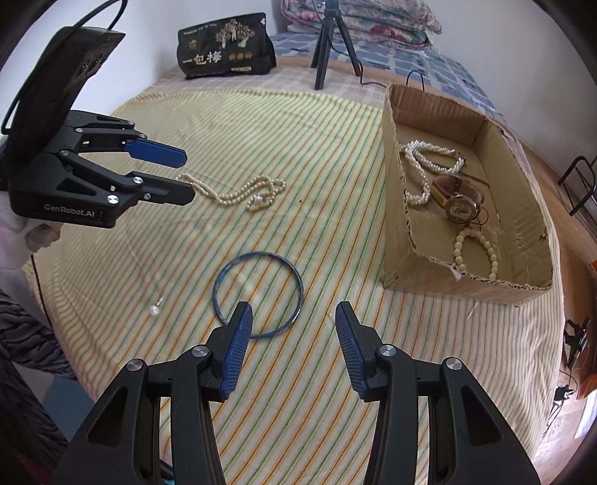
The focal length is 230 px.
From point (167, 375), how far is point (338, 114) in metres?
0.34

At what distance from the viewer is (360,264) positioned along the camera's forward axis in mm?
180

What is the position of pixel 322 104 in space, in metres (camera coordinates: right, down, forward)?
(0.044, -0.217, 0.297)

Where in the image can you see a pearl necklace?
[426,184]

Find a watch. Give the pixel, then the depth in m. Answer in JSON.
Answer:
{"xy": [460, 208], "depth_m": 0.172}

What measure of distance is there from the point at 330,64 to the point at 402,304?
0.54 meters

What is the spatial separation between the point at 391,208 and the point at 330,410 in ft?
0.53

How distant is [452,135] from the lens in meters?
0.25

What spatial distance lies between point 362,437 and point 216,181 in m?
0.27

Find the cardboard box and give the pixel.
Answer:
(395, 194)

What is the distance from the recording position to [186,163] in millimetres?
247

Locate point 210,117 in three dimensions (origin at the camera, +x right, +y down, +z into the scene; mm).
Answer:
(-129, -201, 297)

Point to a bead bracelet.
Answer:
(477,250)

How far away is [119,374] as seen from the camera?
5.3 cm

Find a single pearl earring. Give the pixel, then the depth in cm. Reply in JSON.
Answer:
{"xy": [156, 307], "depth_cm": 16.7}

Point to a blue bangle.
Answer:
(258,294)

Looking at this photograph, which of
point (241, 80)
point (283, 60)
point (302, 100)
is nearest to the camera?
point (302, 100)

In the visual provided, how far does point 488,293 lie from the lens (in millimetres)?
125

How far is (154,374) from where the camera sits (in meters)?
0.06

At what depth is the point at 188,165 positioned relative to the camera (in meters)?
0.24

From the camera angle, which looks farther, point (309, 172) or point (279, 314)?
point (309, 172)

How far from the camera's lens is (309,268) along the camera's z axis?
0.18 m

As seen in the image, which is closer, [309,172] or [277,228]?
[277,228]
